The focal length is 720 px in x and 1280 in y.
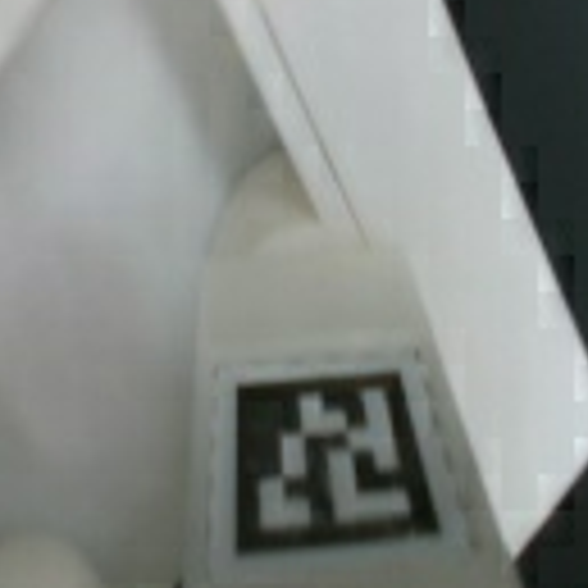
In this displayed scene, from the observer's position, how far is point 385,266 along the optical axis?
0.109 m

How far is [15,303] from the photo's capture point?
0.138m

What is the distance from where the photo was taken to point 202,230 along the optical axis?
0.449 feet

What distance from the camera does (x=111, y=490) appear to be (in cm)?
14.7

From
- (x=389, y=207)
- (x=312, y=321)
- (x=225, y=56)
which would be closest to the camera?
(x=312, y=321)

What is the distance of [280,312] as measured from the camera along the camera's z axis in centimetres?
9.2

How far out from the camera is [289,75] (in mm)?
106

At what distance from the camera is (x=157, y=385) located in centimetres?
14.3

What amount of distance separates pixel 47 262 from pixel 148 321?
0.020m

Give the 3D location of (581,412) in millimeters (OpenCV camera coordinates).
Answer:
(48, 11, 121)

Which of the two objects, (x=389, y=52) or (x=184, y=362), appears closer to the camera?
(x=389, y=52)

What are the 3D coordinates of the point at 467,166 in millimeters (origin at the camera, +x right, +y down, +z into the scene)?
(26, -11, 110)

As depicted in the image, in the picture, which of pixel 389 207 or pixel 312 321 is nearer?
pixel 312 321

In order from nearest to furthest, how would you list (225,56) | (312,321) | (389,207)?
(312,321) < (389,207) < (225,56)

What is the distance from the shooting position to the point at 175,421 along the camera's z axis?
0.144m

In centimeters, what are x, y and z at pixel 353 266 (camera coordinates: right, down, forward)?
(0.9, -0.2, 10.9)

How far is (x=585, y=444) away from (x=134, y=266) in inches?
3.27

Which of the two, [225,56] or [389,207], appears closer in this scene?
[389,207]

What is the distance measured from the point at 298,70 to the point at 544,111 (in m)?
0.058

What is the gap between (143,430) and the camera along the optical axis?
0.144m

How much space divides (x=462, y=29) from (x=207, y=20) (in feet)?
0.155

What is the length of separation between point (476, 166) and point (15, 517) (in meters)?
0.099

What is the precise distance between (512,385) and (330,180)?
0.037 m
